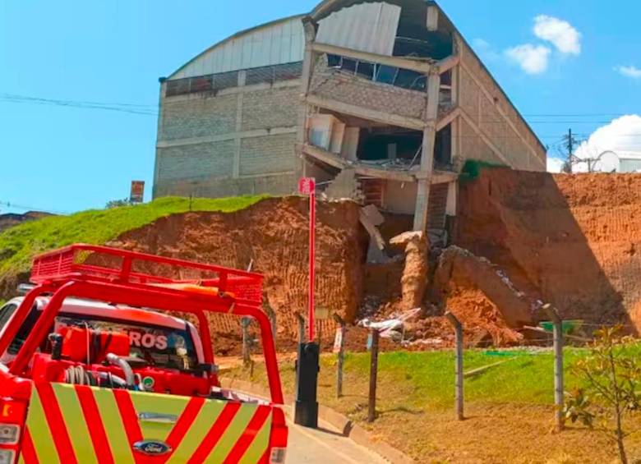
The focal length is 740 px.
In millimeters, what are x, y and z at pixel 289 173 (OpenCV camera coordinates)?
(-1496, -2833, 35875)

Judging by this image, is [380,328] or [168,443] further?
[380,328]

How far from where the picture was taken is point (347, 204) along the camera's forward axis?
32.2 m

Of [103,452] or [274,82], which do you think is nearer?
[103,452]

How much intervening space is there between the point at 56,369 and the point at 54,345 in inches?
10.2

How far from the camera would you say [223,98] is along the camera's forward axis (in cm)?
3925

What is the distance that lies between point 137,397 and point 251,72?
117 feet

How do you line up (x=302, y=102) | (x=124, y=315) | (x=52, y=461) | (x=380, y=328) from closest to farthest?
(x=52, y=461)
(x=124, y=315)
(x=380, y=328)
(x=302, y=102)

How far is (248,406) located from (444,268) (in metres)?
26.8

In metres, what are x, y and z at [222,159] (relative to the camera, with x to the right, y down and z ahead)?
(-5.14, -3.78, 38.66)

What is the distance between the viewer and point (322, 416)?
43.9ft

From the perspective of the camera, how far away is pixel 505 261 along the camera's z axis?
3525 cm

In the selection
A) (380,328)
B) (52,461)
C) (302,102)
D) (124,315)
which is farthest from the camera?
(302,102)

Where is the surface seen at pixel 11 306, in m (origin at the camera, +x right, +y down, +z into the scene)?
(-2.69, 0.65, 6.43)

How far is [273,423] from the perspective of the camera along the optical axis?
4.79 m

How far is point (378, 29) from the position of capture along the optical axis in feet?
114

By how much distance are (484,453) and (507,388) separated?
2943 mm

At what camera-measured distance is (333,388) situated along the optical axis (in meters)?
15.4

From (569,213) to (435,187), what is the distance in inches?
303

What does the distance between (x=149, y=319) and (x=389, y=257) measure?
88.7 ft

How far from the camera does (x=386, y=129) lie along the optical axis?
36844 mm

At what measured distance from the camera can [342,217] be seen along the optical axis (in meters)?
32.1

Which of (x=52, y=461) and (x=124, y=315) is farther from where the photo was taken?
(x=124, y=315)
